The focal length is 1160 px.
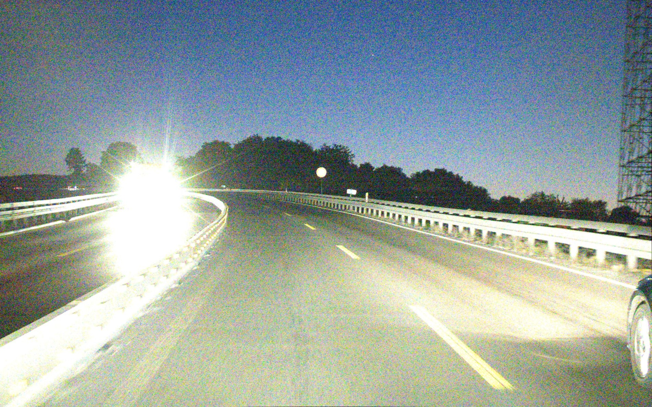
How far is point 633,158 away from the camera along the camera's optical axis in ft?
217

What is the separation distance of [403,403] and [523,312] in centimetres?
652

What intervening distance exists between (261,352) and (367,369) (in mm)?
1335

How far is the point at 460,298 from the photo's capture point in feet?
52.8

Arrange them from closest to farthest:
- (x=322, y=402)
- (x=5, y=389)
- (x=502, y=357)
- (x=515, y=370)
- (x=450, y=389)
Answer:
(x=5, y=389)
(x=322, y=402)
(x=450, y=389)
(x=515, y=370)
(x=502, y=357)

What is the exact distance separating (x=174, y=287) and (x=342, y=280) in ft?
12.3

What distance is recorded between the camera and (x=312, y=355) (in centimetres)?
1053

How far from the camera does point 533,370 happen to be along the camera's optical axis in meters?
9.82

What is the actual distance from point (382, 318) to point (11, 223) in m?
27.6

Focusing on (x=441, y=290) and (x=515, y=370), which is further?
(x=441, y=290)

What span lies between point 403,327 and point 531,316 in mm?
2028

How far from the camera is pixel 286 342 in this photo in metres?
11.3

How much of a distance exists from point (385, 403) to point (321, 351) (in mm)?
2584

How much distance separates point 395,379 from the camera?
30.6 feet

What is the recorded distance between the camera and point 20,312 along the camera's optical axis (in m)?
13.9

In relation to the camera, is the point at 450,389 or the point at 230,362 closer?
the point at 450,389

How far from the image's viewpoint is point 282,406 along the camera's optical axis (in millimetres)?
8059

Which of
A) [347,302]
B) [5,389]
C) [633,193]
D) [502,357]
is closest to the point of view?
[5,389]

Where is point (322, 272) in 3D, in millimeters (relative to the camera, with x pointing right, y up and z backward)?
(-19, -1293, -20767)

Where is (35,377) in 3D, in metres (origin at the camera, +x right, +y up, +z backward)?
(-1.94, -1.19, -7.82)

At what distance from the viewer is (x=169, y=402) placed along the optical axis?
8322 millimetres

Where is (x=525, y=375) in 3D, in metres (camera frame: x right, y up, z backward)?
(1.66, -1.44, -9.59)

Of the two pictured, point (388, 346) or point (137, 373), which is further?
point (388, 346)
